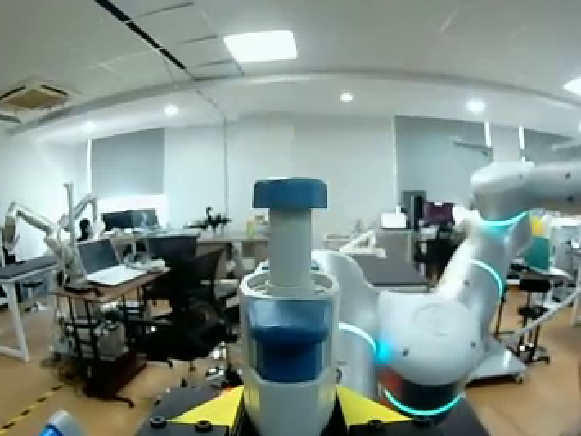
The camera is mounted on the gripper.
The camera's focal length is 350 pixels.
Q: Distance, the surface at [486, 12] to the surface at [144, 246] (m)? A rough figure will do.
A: roughly 5.1m
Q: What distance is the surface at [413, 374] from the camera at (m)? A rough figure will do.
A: roughly 0.3m
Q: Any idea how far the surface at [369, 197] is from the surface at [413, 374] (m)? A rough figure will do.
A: roughly 5.1m
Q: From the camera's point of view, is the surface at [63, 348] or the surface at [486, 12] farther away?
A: the surface at [63, 348]
